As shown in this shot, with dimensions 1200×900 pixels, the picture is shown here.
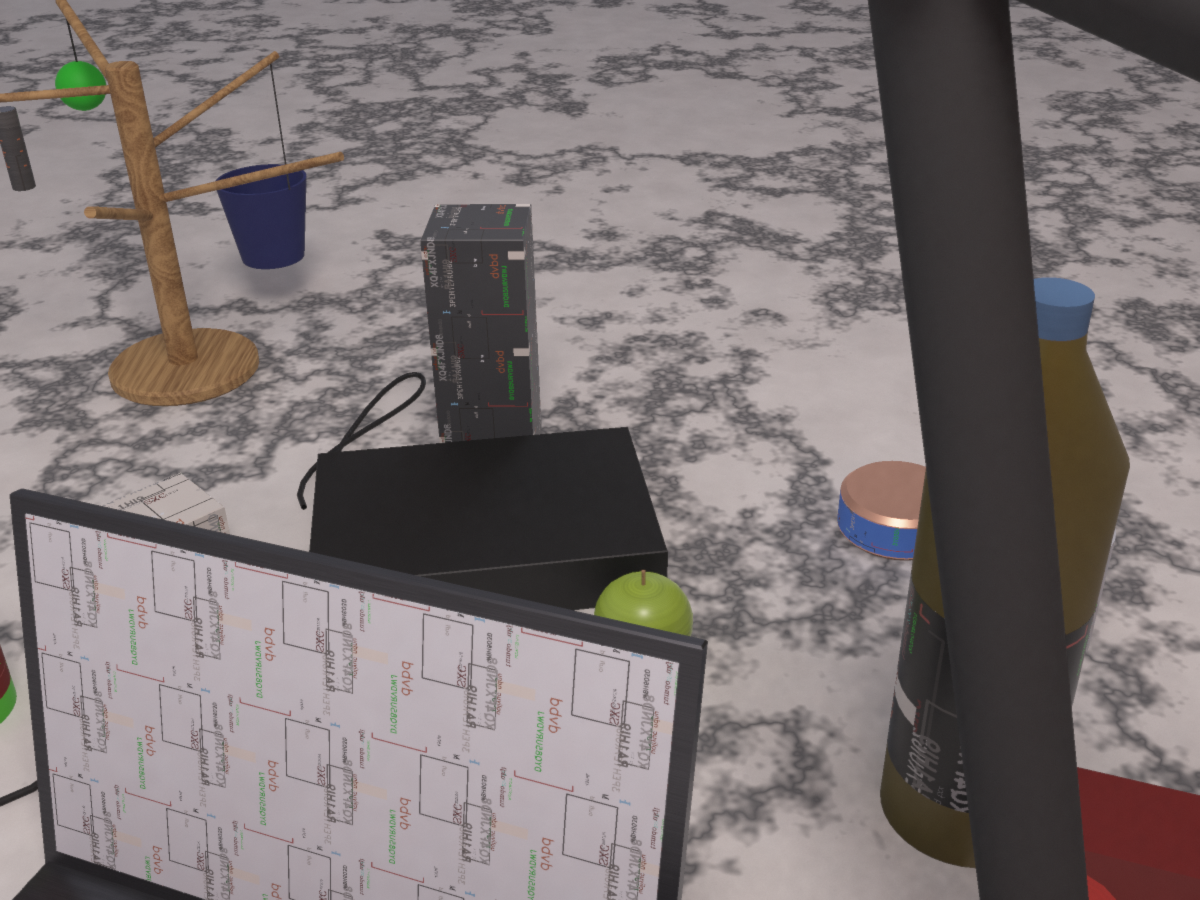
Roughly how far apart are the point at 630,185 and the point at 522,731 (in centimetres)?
111.3

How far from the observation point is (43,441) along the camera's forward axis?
1.05 meters

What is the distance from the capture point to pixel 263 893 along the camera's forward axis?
0.62 metres

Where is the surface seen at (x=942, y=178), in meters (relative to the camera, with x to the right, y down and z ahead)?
(0.105, -0.083, 0.388)

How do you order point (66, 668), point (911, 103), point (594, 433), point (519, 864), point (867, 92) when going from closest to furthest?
point (911, 103) → point (519, 864) → point (66, 668) → point (594, 433) → point (867, 92)

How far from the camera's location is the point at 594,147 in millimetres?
1680

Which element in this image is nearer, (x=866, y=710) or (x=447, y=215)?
(x=866, y=710)

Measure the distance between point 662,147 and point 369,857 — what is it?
1.25 metres

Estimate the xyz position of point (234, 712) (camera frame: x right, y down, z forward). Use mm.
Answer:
(-170, 122, 590)

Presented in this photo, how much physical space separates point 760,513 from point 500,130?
97.0 cm

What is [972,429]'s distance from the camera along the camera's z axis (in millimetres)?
415

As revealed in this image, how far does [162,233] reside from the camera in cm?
107.5

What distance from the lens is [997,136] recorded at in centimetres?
38.4

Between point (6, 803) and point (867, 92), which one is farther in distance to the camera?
point (867, 92)

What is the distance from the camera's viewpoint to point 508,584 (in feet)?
2.74

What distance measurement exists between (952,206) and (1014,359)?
0.06m

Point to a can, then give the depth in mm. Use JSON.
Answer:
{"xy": [882, 508], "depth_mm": 891}

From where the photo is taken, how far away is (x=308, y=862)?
1.973 ft
